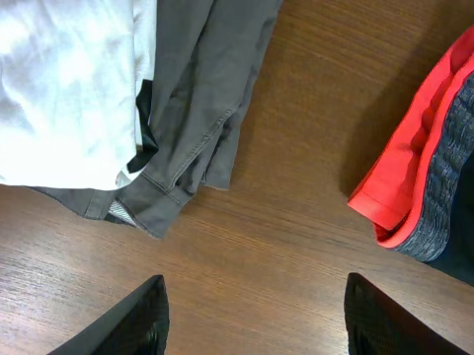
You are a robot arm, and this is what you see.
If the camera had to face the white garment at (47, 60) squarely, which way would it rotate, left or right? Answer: left
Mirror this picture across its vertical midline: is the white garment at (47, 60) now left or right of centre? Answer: right
